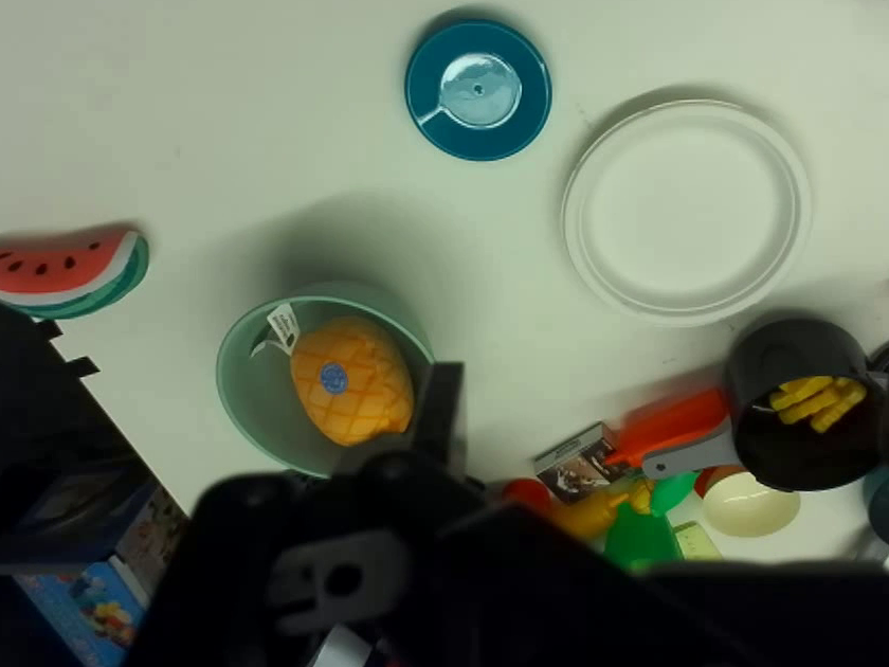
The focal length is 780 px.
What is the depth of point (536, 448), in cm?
69.2
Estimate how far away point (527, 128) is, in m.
0.53
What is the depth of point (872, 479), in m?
0.66
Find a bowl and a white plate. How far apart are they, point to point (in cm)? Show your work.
Bowl: pixel (257, 393), depth: about 59.0 cm
White plate: pixel (685, 213), depth: about 56.4 cm
Gap across the image: about 34.6 cm
Depth gap = 59.0 - 56.4 = 2.6 cm
Straight-line distance = sqrt(gap across the image^2 + depth gap^2) = sqrt(34.6^2 + 2.6^2) = 34.7 cm
